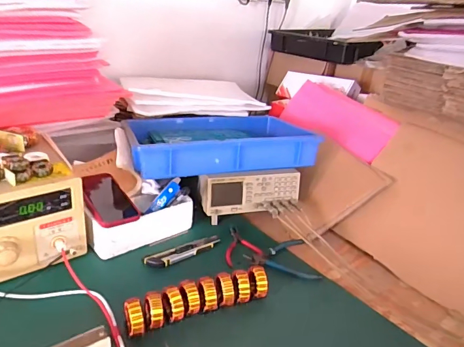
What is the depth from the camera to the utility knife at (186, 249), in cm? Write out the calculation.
Edges: (144, 264), (220, 239)
Physical size parallel to the image plane: about 15.9 cm
Size in pixels = sqrt((220 - 144)^2 + (264 - 239)^2) = 80 px
Focal length: about 380 px
Distance = focal length * physical size / size in pixels = 380 * 15.9 / 80 = 75.5 cm
